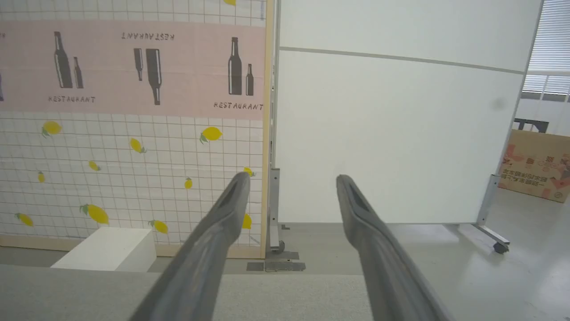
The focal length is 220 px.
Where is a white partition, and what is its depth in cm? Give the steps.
Location: (392, 133)
Endpoints: (277, 111), (515, 111)
Size in pixels = 515 − 277 = 238 px
Physical size ≈ 113.7 cm
Distance from the camera = focal length × physical size / size in pixels = 220 × 113.7 / 238 = 105.1 cm
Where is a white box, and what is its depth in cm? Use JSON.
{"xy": [107, 249], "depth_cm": 78.4}
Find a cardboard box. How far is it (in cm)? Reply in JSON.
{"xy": [536, 164], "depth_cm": 159.3}
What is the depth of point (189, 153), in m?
0.836
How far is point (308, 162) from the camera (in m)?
1.053
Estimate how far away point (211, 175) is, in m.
0.863
